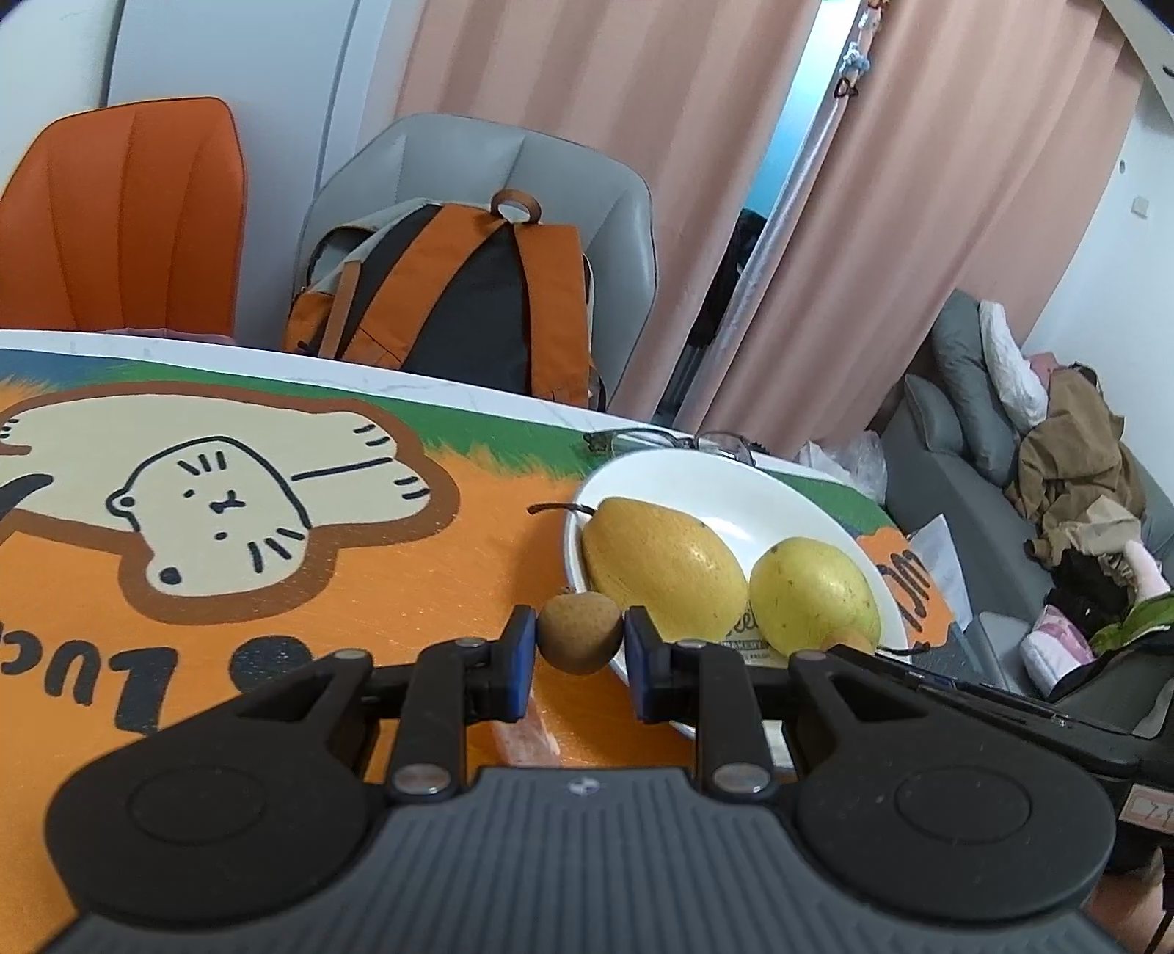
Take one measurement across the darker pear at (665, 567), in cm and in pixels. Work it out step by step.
Real span ≈ 9.3 cm
Edge pixels: (577, 504), (738, 620)
Span in pixels = √((738 - 577)² + (620 - 504)²) = 198 px
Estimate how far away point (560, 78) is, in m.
1.040
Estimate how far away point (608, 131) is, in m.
1.149
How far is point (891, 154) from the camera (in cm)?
117.1
